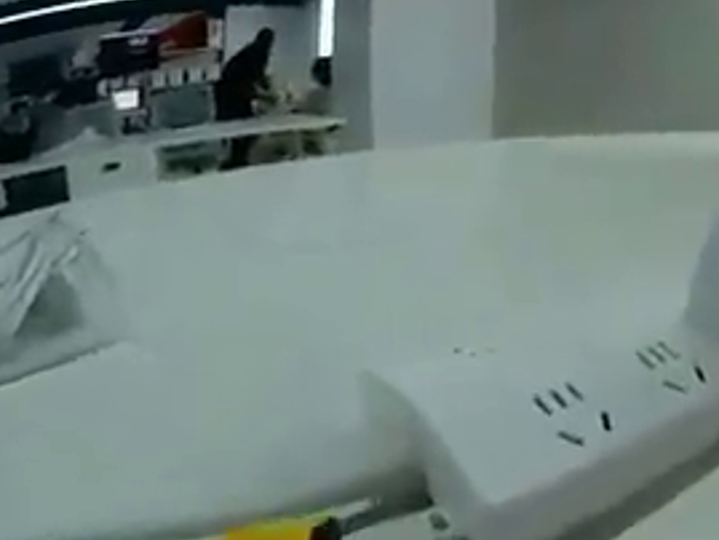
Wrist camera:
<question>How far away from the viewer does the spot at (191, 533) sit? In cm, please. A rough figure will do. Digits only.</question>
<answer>17</answer>
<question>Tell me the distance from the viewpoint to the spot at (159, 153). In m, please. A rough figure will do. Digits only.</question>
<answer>2.27</answer>
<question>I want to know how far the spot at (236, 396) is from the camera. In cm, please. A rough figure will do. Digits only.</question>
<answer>25</answer>
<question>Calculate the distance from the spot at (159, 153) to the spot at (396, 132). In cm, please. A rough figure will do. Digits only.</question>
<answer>118</answer>
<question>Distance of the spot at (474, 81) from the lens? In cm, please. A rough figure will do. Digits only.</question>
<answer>282</answer>
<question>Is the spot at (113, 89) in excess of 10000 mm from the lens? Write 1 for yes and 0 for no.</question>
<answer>0</answer>
